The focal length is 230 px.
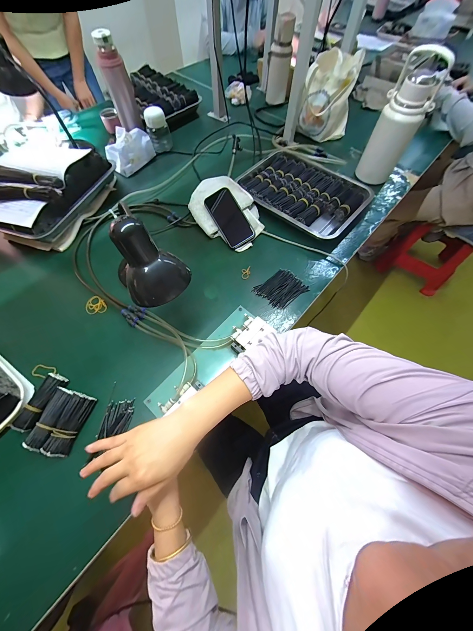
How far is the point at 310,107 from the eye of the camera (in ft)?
2.358

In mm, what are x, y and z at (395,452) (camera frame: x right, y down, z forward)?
(155, 134, 222)

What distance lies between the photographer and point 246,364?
13.42 inches

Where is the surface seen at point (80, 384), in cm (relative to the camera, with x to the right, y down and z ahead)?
(-31.3, 13.9, 45.4)

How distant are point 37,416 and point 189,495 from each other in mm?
695

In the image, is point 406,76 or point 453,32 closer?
point 406,76

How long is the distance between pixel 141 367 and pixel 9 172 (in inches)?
23.62

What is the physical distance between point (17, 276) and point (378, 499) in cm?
89.0

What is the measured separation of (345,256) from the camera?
2.039ft

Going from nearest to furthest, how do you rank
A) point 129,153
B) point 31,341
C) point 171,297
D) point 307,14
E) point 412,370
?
point 412,370
point 171,297
point 31,341
point 307,14
point 129,153

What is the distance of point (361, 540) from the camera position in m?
0.203

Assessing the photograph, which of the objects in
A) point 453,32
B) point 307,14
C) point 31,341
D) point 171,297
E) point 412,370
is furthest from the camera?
point 453,32

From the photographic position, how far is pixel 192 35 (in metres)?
1.671

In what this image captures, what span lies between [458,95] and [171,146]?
98.0 centimetres

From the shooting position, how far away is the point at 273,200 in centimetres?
64.4

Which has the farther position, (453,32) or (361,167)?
(453,32)

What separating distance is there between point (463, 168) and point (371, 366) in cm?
124.7

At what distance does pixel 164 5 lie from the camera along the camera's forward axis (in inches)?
64.30

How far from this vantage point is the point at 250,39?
3.840 ft

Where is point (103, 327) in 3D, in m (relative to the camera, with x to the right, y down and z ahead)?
(-0.308, 0.029, 0.526)

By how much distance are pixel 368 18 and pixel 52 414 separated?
8.450 feet

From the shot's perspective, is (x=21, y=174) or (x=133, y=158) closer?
(x=21, y=174)

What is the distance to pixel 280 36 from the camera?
2.514 feet
